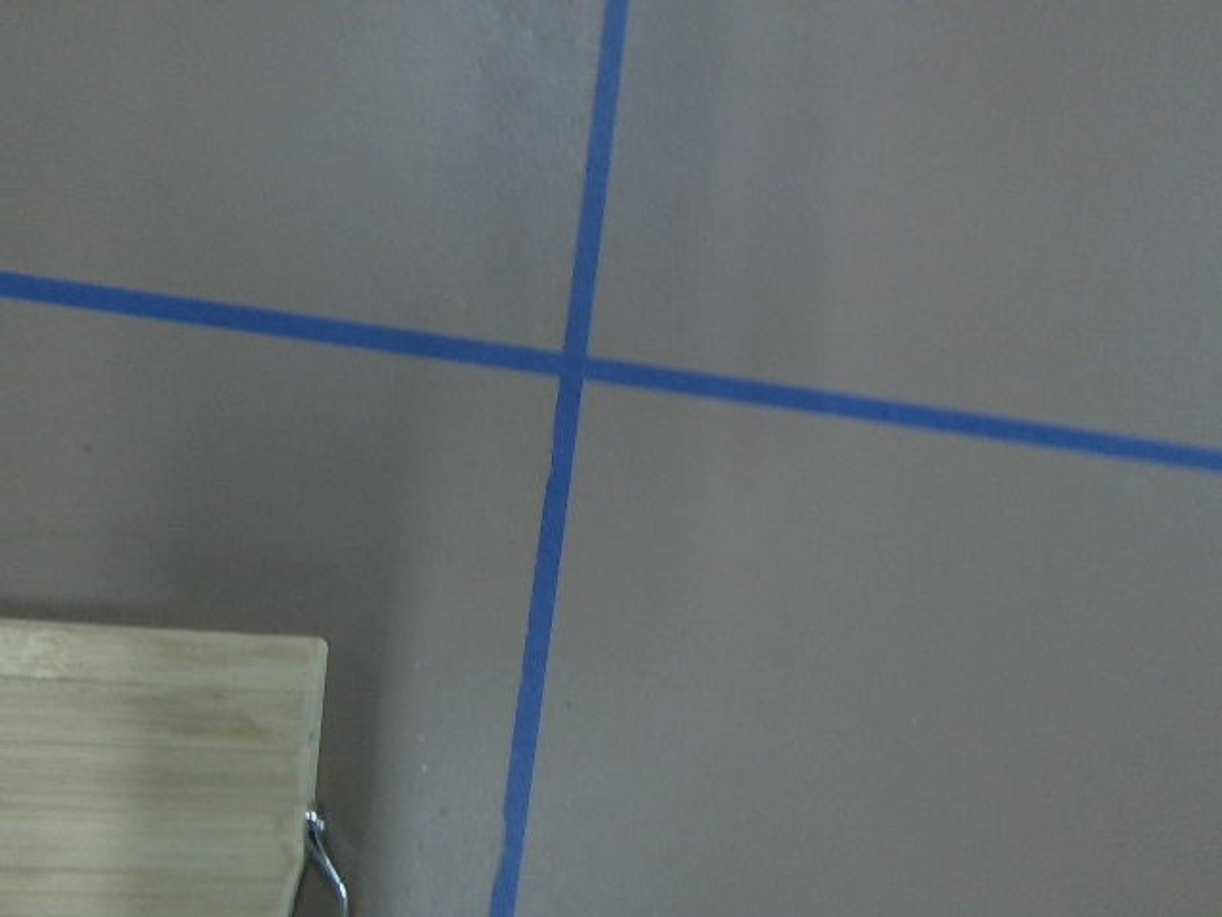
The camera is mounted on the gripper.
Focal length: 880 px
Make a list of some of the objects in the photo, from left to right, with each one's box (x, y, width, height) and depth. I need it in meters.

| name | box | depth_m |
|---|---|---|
| light wooden board | [0, 619, 327, 298] | 0.329 |
| metal hook | [306, 808, 45, 109] | 0.339 |

